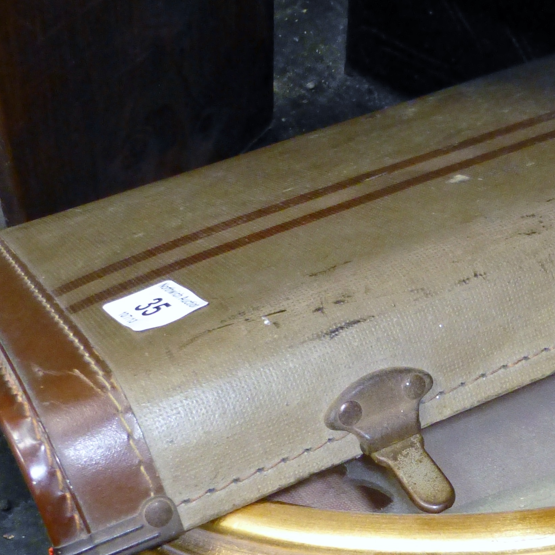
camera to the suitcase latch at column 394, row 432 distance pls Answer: 54.8 cm
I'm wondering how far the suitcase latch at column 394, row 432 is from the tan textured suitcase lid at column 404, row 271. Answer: 7.2 cm
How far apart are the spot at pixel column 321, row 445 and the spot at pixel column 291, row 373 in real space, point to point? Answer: 3.3 cm
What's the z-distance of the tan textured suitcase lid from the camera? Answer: 56.2 cm
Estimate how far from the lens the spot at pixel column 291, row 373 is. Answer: 53.2 cm
